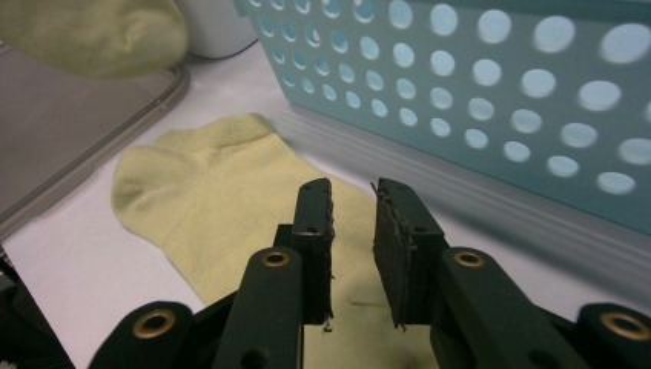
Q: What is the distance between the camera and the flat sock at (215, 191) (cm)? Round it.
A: Around 17 cm
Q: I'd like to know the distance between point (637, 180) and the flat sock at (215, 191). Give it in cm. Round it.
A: Around 17 cm
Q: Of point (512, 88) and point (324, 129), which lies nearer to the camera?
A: Point (512, 88)
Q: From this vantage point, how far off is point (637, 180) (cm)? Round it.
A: Around 10 cm
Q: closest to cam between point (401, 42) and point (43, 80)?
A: Point (401, 42)
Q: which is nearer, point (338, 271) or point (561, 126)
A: Point (561, 126)
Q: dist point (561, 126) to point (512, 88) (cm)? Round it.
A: Around 2 cm
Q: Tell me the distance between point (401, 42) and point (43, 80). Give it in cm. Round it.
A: Around 35 cm
